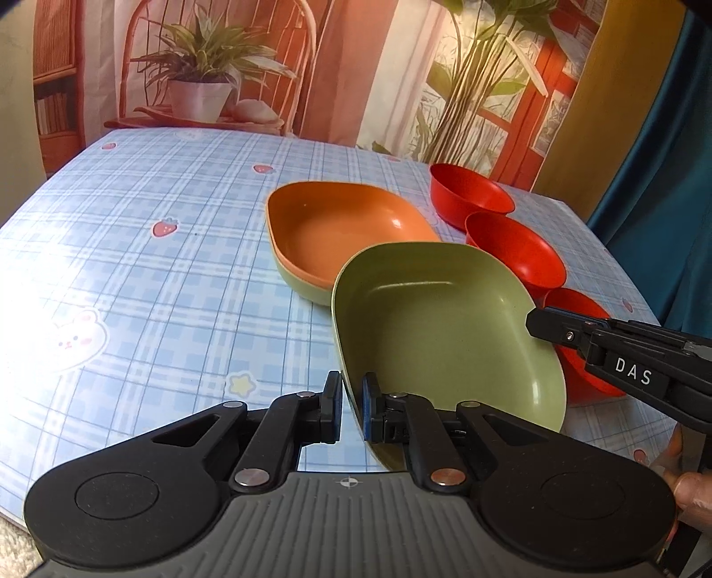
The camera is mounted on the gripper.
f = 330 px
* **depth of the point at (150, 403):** 16 cm.
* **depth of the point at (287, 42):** 43 cm.
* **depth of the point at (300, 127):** 56 cm.
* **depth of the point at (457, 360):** 18 cm.
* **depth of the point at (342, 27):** 41 cm.
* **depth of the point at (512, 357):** 18 cm.
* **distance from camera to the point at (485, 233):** 32 cm.
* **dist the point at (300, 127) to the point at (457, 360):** 54 cm.
